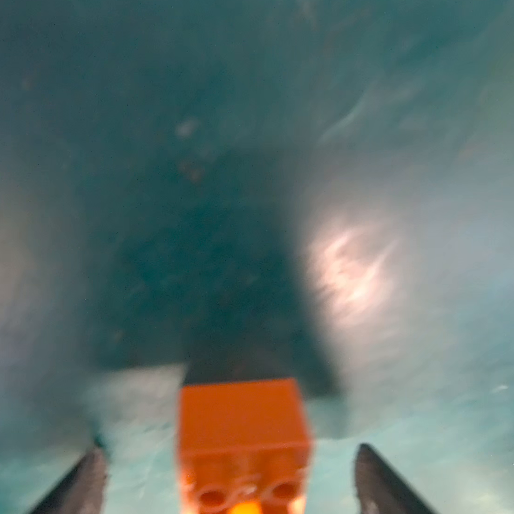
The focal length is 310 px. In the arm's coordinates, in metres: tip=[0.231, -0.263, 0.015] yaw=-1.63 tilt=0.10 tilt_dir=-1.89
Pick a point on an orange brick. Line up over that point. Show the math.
Orange brick: at (242, 436)
Spot straight below the gripper: (230, 442)
Gap right in the image ~ 0.002 m
Gap up in the image ~ 0.023 m
Image right, in the arm's axes = (cos(yaw), sin(yaw)) = (cos(-1.63), sin(-1.63)) = (-0.059, -0.998)
Image up, in the arm's axes = (-sin(yaw), cos(yaw)) = (0.998, -0.059)
Move = gap right * image right + gap up * image up = 0.002 * (-0.059, -0.998) + 0.023 * (0.998, -0.059) = (0.023, -0.003) m
New position = tip + move = (0.231, -0.263) + (0.023, -0.003) = (0.254, -0.266) m
Distance to move = sqrt(0.023**2 + (-0.003)**2) = 0.023 m
Lined up before the move (within 0.02 m)? 0.023 >= 0.02, so no
